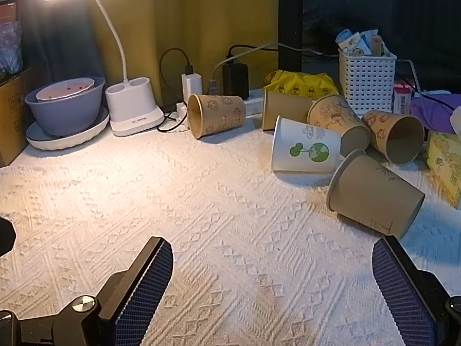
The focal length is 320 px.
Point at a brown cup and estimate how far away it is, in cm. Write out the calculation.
Position in the image: (367, 192)
Edges: (358, 222), (390, 170)
Apparent size = √((390 - 358)² + (222 - 170)²) = 61 px
Actual size ≈ 5.8 cm
Depth = focal length · actual size / apparent size = 320 · 5.8 / 61 = 30.4 cm
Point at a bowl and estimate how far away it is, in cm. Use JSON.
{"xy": [67, 116], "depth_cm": 45.0}
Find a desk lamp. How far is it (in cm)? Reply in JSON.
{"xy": [133, 108], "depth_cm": 54.4}
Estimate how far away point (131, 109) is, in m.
0.544
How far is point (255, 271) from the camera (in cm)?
26.7
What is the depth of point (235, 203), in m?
0.356
